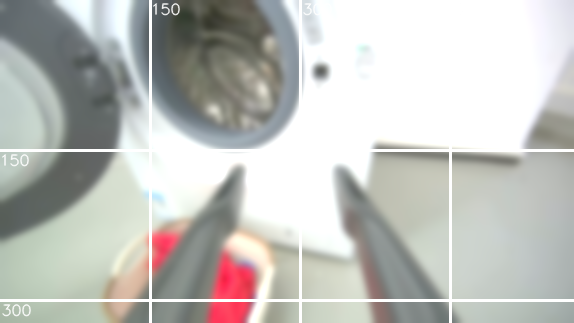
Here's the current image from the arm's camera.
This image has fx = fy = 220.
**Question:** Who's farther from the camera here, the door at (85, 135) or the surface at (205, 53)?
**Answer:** The surface at (205, 53)

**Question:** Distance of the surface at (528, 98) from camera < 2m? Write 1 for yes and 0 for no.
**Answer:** 1

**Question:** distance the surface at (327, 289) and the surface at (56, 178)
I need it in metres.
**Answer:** 0.627m

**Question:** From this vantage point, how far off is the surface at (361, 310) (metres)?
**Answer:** 0.491m

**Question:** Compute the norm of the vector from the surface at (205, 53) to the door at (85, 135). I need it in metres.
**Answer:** 0.482m

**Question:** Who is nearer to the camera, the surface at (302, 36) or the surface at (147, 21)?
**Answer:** The surface at (302, 36)

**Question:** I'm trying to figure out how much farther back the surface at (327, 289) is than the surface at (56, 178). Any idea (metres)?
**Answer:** 0.124m

